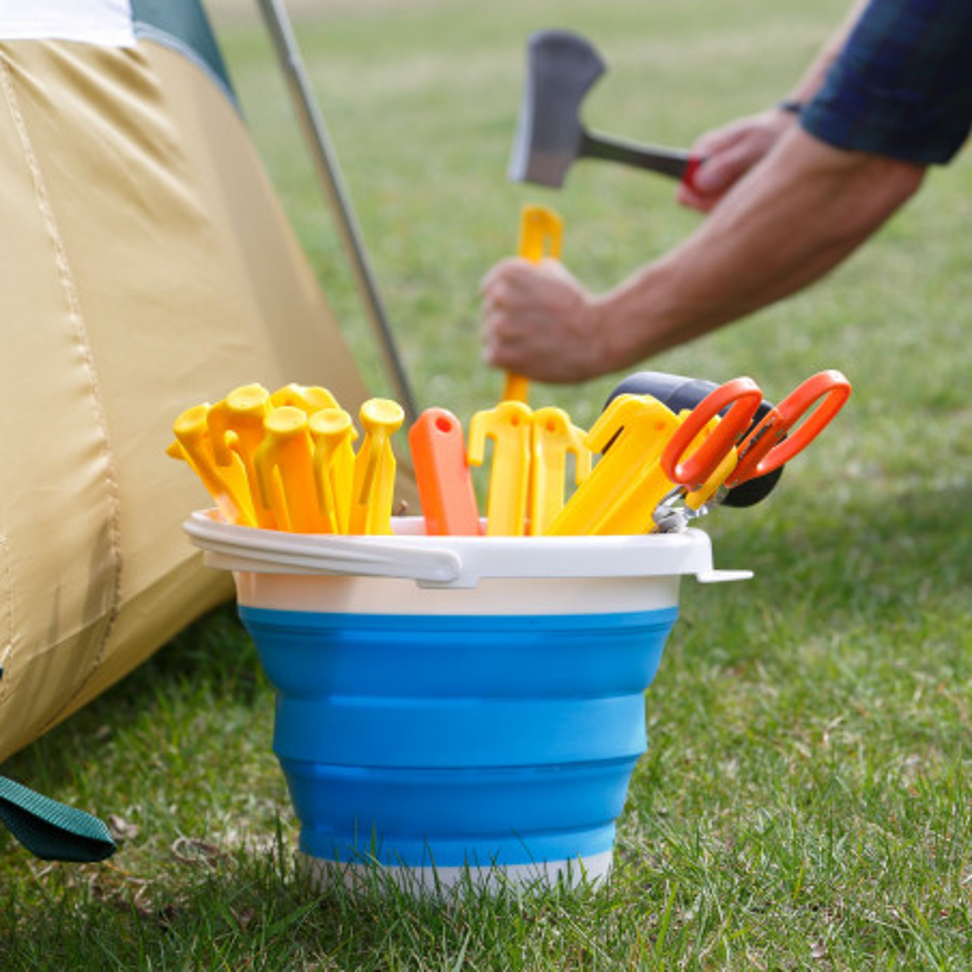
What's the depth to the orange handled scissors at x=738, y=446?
1.24 m, roughly.
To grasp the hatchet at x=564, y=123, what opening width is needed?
Something like 0.12 m.
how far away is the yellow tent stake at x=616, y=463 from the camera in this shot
I'd estimate 1.25 m.
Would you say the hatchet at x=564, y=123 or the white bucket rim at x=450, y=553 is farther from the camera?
The hatchet is further away.
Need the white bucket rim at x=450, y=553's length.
It's about 0.28 m long.
